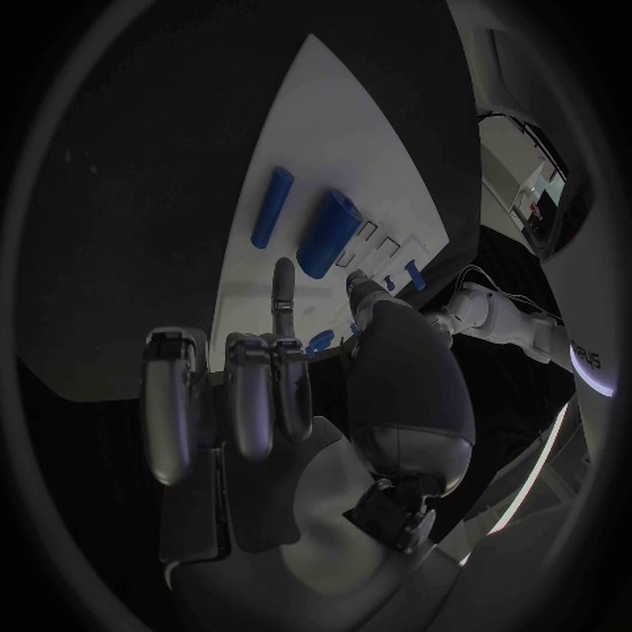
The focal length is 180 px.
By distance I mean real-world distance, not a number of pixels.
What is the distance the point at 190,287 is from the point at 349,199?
151 millimetres

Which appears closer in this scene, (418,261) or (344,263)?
(344,263)

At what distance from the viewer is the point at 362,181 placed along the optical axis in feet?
0.410

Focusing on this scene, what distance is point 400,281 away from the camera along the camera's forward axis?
335mm

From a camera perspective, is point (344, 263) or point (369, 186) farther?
point (344, 263)

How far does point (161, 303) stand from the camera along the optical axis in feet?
0.436

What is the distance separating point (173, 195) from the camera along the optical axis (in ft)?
0.264

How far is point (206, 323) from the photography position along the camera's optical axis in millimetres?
183

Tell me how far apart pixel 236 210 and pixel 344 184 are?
0.268ft

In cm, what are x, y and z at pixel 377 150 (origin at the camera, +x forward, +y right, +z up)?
(10.8, 5.0, 10.1)

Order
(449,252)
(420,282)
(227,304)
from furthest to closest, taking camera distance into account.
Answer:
(449,252), (420,282), (227,304)

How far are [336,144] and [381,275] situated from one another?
20.4 cm

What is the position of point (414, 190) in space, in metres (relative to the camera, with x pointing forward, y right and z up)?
(0.153, 0.109, 0.107)

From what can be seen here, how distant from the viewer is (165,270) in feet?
0.372

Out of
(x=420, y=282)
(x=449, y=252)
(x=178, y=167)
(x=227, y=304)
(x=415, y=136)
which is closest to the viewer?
(x=178, y=167)

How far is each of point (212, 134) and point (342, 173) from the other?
90 millimetres

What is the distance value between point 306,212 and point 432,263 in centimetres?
36.6

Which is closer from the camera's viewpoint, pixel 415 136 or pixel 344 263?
pixel 415 136

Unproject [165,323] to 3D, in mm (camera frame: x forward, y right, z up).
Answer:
(148, -153, -6)

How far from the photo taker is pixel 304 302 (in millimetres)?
227

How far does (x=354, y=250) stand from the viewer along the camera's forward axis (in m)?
0.185

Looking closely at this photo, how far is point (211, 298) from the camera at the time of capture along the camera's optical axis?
160mm

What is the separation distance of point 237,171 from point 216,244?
0.050 metres
